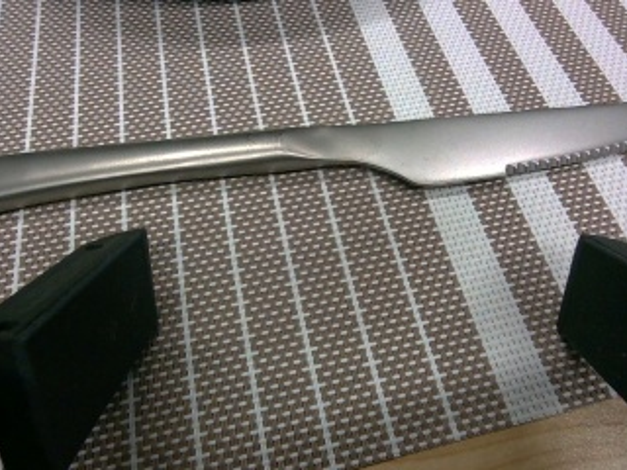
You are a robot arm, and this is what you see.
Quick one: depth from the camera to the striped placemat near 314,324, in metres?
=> 0.096
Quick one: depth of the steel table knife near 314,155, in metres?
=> 0.111
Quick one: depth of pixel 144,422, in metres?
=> 0.088
